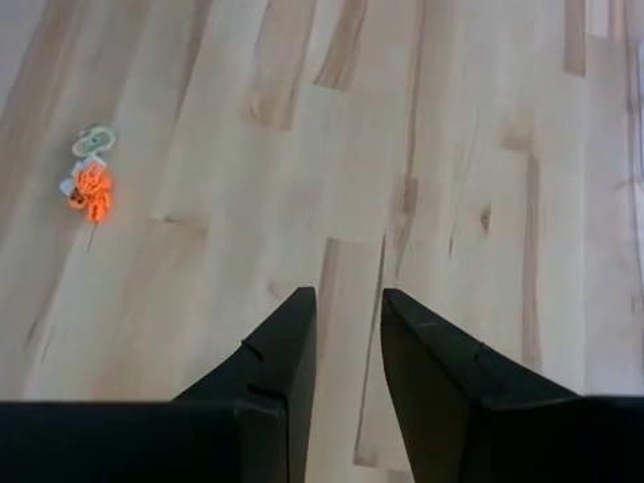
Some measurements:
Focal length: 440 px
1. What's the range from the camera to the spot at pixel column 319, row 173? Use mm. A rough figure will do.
roughly 346 millimeters
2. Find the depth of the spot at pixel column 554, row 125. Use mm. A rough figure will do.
roughly 396 millimeters
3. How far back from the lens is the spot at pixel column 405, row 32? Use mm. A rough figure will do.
roughly 393 millimeters
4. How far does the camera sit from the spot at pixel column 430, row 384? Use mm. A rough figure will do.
roughly 76 millimeters
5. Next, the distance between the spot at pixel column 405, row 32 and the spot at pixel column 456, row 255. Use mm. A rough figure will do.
roughly 207 millimeters
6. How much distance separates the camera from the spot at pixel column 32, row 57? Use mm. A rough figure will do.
roughly 330 millimeters
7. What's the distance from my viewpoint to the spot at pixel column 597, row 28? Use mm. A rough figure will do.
roughly 434 millimeters
